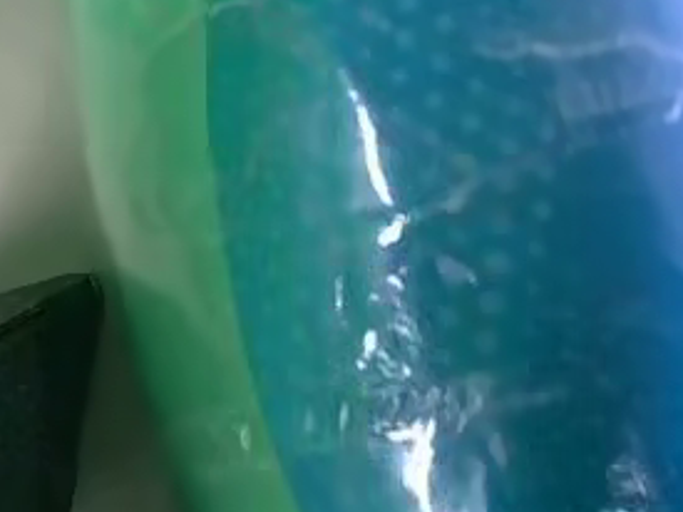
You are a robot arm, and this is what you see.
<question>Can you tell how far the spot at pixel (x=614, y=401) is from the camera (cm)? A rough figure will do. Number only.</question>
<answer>7</answer>
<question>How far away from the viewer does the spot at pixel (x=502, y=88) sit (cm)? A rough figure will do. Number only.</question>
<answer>7</answer>
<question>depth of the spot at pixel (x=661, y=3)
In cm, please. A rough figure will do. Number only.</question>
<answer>7</answer>
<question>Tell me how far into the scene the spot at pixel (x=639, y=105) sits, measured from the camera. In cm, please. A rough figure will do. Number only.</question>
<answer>7</answer>
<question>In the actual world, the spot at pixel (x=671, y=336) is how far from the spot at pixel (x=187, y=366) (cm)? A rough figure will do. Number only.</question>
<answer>3</answer>
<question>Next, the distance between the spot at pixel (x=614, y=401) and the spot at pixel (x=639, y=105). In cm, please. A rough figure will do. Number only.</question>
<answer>2</answer>
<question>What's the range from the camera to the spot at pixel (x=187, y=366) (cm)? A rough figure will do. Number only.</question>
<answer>7</answer>
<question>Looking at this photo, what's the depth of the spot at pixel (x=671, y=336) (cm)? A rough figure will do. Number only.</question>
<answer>7</answer>
